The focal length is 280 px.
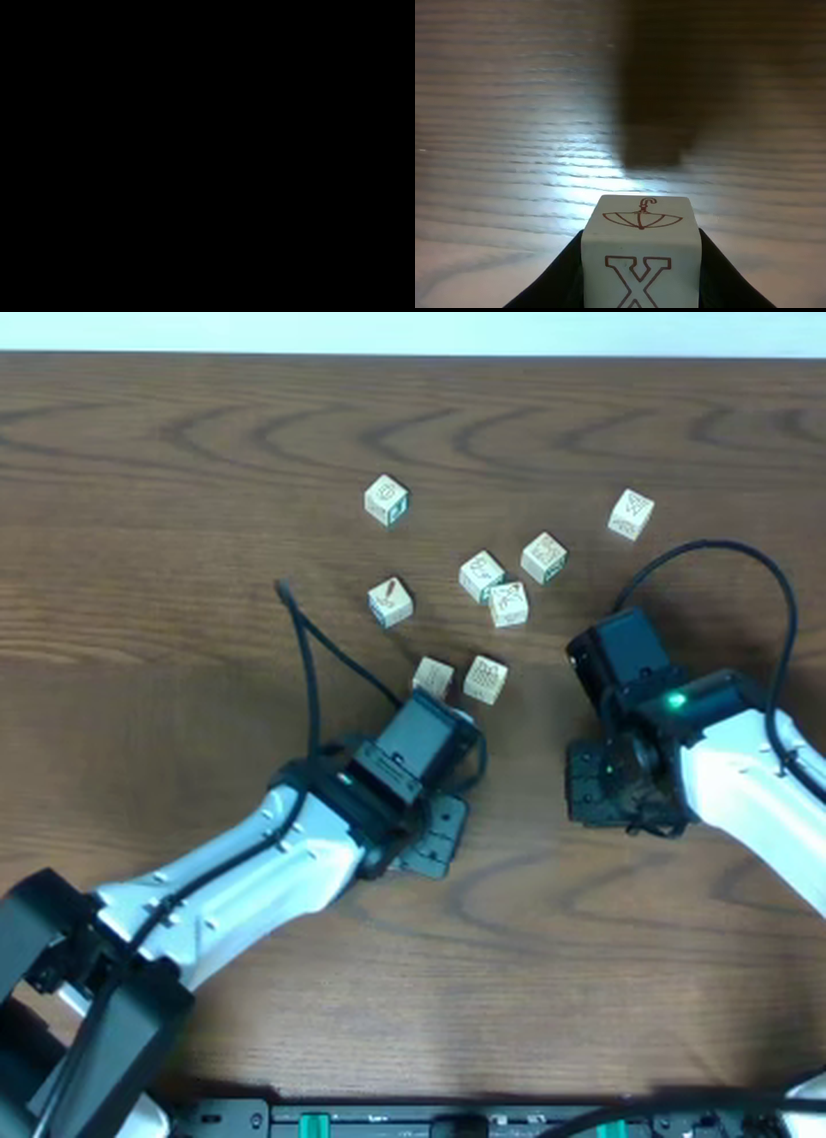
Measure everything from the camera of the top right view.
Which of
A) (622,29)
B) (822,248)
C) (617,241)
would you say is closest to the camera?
(617,241)

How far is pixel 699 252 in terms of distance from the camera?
0.074m

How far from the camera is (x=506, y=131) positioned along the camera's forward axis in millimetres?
125

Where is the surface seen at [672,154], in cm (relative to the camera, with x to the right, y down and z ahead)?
(2.3, 0.0, 12.1)

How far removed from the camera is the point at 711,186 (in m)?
0.125

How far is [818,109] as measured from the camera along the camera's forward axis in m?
0.108

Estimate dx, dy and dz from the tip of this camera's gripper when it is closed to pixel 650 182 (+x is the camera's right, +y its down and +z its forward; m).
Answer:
(0.008, -0.021, 0.032)

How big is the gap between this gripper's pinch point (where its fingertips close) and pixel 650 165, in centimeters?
4.2

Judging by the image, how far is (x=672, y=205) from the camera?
93mm

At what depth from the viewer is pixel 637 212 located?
3.46 inches

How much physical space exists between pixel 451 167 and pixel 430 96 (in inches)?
1.30

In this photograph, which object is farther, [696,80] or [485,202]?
[485,202]

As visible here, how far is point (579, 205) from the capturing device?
0.134 metres

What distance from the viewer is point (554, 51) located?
0.111m

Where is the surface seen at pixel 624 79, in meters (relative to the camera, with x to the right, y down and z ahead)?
(0.002, -0.030, 0.112)

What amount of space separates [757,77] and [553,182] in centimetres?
9.9

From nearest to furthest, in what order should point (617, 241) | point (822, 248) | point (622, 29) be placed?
1. point (617, 241)
2. point (622, 29)
3. point (822, 248)

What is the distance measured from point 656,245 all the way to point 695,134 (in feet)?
0.196

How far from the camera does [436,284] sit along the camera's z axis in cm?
16.1

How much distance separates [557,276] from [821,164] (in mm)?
117

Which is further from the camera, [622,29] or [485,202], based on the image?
[485,202]

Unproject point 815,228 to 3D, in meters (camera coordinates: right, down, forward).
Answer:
(0.093, 0.036, 0.127)

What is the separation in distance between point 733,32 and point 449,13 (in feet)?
0.358

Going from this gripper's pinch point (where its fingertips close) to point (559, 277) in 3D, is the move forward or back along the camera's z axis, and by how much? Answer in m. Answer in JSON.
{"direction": "back", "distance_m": 0.029}

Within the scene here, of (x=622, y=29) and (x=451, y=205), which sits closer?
(x=622, y=29)

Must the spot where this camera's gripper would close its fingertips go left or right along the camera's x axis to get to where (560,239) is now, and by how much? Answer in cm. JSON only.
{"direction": "left", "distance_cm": 3.6}
